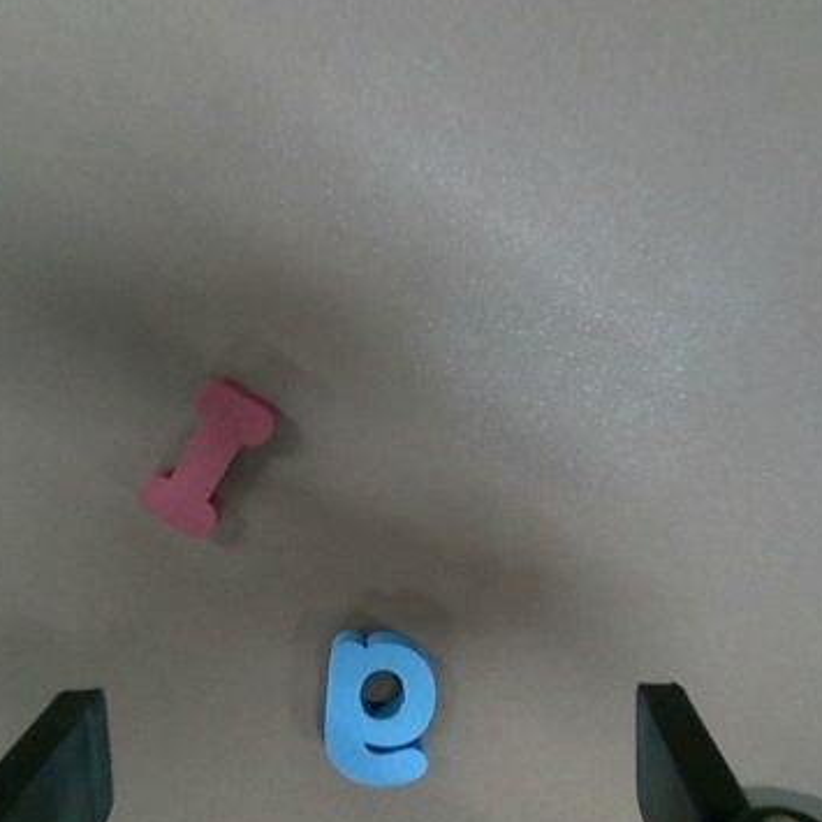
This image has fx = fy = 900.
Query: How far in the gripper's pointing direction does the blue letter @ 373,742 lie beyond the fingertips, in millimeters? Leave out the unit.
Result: 27
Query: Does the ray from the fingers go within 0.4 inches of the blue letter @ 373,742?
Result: no
